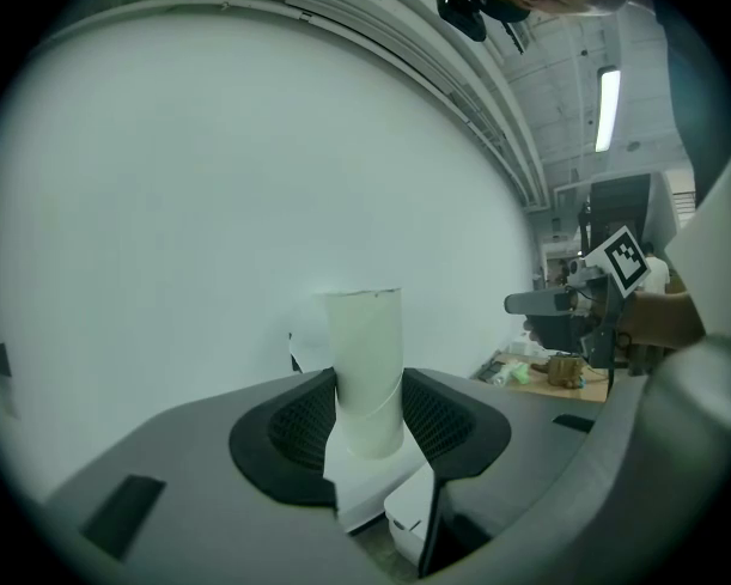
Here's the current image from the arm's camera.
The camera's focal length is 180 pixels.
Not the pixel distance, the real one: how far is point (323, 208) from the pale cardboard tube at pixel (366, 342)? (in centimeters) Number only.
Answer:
46.5
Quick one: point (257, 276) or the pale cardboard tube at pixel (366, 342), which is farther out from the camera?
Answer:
point (257, 276)
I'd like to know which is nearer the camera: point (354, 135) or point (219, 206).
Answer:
point (219, 206)
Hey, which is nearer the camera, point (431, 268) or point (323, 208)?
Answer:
point (323, 208)
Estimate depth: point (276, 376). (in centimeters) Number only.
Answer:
38.7
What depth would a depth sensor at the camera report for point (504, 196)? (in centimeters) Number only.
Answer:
160.1
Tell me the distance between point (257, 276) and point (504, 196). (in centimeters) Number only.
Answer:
243.7
